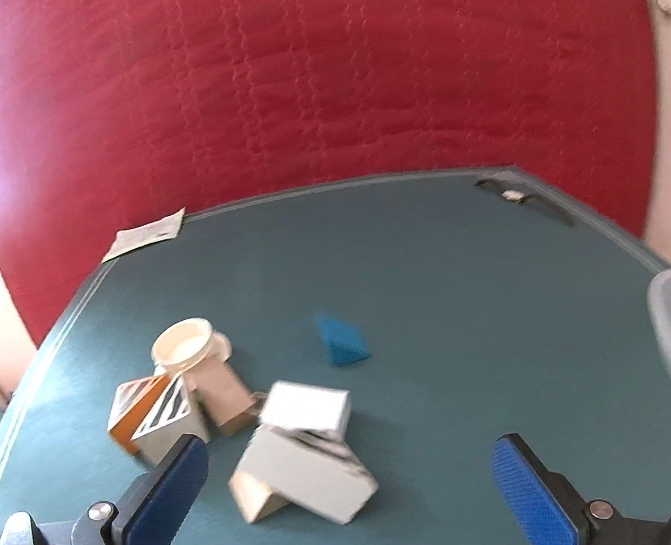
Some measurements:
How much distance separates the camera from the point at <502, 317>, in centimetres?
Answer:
24.9 cm
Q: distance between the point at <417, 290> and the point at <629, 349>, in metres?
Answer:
0.190 m
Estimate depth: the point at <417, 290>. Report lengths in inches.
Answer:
11.5 in
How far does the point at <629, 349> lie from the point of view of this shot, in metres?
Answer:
0.196 m
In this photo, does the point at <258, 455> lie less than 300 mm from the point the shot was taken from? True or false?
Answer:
true
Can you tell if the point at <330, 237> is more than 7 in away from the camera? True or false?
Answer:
true
